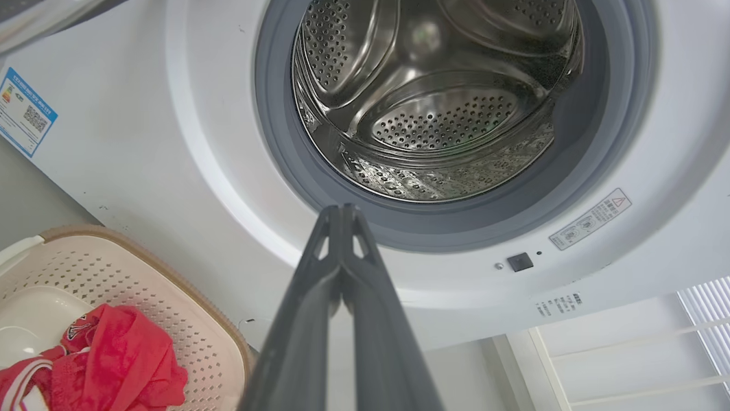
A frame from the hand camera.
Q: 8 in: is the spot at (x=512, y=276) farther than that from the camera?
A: yes
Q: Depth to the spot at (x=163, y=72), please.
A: about 0.306 m
